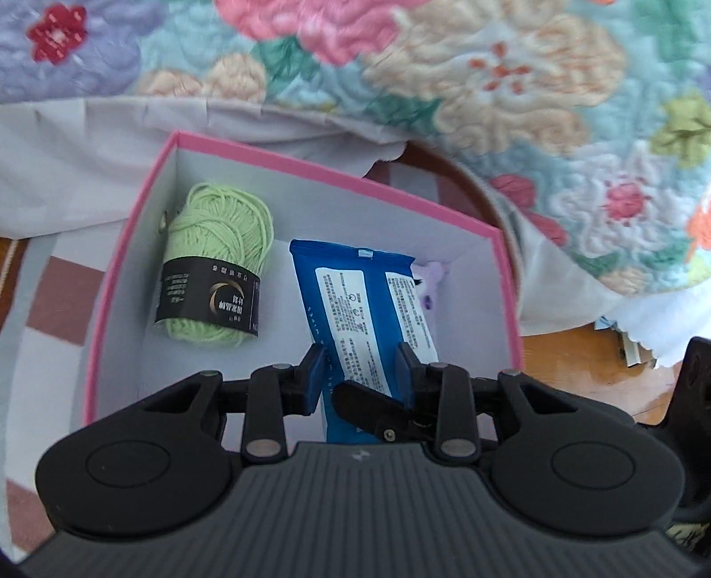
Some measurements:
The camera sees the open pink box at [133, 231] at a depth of 0.155 metres.
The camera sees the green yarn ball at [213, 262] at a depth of 0.200 metres.
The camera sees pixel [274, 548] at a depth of 0.035 metres.
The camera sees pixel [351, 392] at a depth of 0.131 metres.
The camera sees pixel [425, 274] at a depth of 0.319 metres.
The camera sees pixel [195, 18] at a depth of 0.158 metres.
